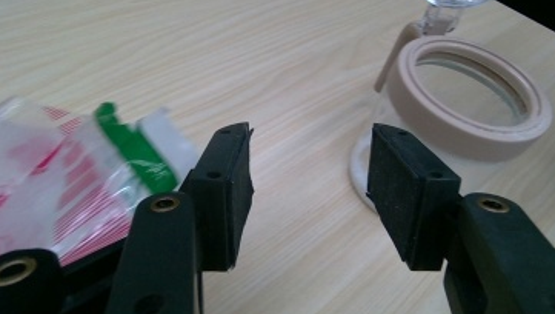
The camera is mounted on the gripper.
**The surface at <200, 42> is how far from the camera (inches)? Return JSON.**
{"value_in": 12.1}

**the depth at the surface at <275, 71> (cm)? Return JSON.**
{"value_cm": 29.4}

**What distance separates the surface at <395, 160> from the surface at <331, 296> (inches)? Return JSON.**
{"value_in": 4.8}

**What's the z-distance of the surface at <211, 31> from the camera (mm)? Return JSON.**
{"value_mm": 318}

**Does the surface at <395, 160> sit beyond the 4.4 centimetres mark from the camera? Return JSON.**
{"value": true}

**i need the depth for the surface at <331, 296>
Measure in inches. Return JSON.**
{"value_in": 7.3}

